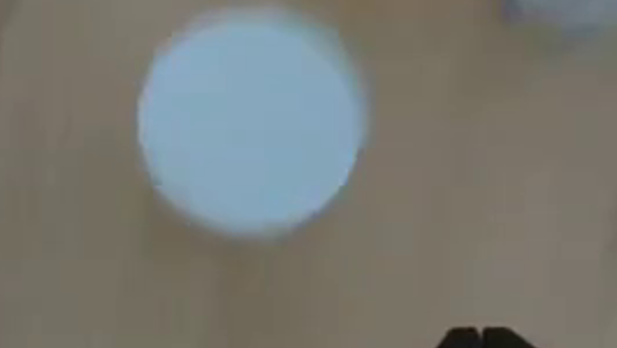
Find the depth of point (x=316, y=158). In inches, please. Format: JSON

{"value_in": 6.2}

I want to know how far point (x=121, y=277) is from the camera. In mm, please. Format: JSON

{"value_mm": 215}

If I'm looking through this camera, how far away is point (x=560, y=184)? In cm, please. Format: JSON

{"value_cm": 24.2}

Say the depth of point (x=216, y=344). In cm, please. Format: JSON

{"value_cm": 21.8}

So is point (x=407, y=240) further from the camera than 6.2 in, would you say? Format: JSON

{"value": true}

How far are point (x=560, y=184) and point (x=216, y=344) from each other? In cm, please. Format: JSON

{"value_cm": 12.1}

